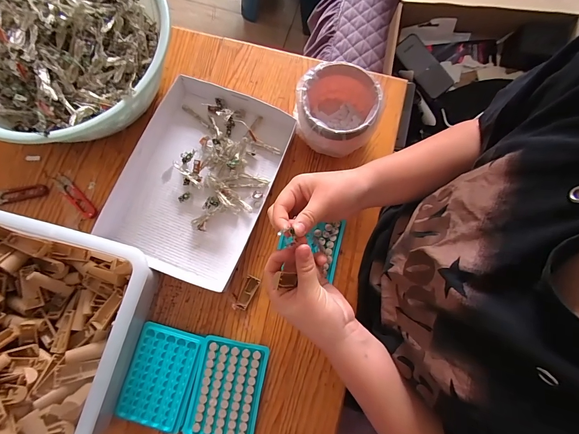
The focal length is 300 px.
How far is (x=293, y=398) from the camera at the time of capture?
437 millimetres

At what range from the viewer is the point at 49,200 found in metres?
0.49

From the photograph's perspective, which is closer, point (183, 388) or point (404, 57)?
point (183, 388)

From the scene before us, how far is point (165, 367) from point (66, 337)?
5.16 inches

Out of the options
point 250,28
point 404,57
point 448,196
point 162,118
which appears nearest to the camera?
point 448,196

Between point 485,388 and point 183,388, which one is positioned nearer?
point 485,388

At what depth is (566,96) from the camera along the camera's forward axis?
0.773 feet

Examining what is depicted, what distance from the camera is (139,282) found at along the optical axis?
0.37 meters

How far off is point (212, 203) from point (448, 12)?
57.7 cm

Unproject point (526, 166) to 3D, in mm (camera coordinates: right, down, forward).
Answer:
(187, -40, 239)

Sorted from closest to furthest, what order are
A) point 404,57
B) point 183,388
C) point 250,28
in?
point 183,388, point 404,57, point 250,28

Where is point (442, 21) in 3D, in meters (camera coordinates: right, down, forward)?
(0.305, -0.389, 0.602)

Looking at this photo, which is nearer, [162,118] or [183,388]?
[183,388]

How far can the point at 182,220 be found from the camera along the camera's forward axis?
1.588 feet

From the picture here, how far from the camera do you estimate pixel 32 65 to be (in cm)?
41.6

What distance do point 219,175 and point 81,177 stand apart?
0.23 meters

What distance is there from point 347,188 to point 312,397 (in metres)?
0.31

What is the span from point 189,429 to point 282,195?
1.142 ft

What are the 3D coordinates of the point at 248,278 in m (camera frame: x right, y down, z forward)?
(-0.063, 0.094, 0.461)

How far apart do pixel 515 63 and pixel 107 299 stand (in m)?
0.85

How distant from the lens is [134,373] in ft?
1.40

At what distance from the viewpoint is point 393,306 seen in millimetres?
350

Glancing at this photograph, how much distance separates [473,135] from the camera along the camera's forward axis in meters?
0.39
